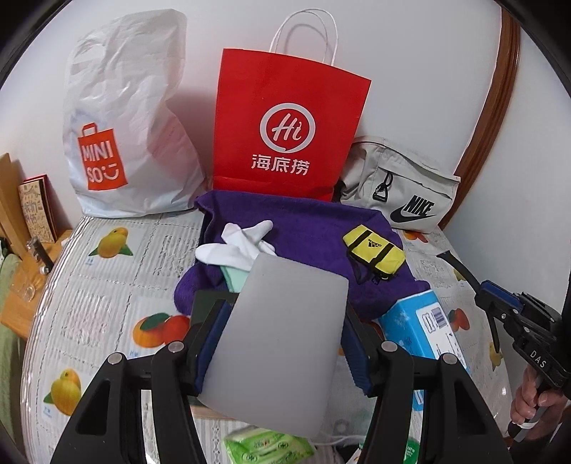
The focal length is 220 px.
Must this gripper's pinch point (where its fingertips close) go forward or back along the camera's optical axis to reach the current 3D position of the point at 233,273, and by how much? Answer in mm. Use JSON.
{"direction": "forward", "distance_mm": 104}

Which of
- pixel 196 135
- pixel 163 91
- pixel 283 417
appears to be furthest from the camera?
pixel 196 135

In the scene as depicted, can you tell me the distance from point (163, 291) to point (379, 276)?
0.309 metres

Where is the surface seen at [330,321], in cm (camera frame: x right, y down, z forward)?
(2.2, 3.3, 9.3)

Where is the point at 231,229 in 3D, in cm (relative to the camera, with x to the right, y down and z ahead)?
(-6.4, -2.3, 27.3)

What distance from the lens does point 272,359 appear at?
0.259 ft

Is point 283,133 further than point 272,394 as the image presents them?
Yes

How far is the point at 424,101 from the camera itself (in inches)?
14.37

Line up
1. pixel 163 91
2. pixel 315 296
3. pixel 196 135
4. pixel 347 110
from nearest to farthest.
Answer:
1. pixel 315 296
2. pixel 163 91
3. pixel 347 110
4. pixel 196 135

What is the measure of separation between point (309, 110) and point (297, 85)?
0.044 m

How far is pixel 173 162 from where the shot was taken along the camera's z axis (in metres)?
0.272

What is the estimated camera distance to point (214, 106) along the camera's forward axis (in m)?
0.344

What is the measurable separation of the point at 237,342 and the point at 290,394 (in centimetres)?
3.0

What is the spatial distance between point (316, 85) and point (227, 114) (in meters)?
0.137

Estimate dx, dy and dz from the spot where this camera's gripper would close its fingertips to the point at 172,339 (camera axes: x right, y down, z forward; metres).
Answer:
(-0.123, 0.068, 0.079)

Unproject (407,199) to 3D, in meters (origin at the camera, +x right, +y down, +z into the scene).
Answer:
(0.259, -0.100, 0.396)

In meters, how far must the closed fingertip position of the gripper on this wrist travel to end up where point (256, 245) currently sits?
0.163

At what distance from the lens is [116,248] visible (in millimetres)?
266

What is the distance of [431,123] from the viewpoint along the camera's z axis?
1.343 ft

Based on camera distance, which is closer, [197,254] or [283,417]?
[283,417]

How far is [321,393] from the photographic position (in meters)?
0.072

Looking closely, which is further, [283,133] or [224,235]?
[283,133]

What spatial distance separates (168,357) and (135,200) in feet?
0.967

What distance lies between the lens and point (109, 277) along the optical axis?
0.234m

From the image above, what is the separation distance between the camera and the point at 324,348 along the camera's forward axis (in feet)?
0.277

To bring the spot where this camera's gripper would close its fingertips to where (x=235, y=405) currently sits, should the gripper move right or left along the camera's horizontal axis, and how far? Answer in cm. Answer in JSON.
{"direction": "left", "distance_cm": 1.7}

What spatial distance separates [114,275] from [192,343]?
0.255m
